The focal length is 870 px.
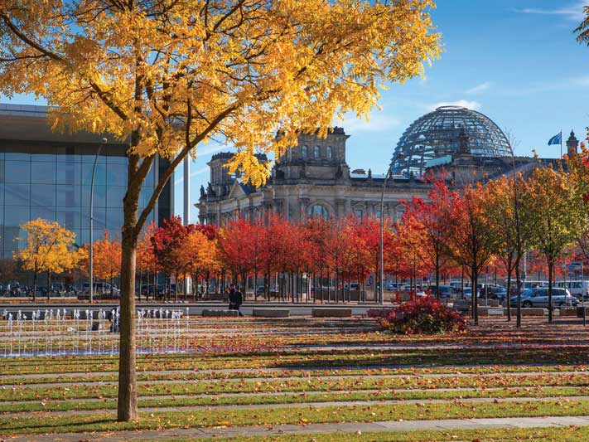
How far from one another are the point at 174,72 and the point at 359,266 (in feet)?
219

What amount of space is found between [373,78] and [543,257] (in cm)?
4169

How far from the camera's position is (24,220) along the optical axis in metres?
75.6

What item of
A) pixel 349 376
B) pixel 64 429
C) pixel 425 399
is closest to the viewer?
pixel 64 429

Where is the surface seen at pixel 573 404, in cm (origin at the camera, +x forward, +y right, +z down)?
(1426, 458, 300)

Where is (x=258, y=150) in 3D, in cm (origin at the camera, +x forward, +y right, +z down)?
(1375, -56, -111)

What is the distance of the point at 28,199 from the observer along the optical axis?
75.3m

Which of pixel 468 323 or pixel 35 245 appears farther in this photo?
pixel 35 245

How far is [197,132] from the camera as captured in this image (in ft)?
43.7

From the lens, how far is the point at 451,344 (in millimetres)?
26964

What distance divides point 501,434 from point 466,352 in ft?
42.7

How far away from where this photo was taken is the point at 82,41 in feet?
37.7

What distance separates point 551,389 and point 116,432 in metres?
8.46

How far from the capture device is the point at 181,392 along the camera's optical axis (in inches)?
615

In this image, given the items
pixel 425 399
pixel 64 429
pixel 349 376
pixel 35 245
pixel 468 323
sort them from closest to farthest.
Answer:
1. pixel 64 429
2. pixel 425 399
3. pixel 349 376
4. pixel 468 323
5. pixel 35 245

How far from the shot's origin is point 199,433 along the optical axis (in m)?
11.7

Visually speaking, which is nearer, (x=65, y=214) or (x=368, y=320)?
(x=368, y=320)

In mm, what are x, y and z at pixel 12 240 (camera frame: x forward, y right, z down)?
(75645, -24317, 1716)

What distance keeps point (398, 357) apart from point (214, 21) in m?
12.5

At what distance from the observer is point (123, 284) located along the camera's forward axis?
12.3 m

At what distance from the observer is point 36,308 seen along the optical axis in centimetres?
4995

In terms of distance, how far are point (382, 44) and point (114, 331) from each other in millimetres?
20597

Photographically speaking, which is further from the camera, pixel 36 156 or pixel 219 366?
pixel 36 156
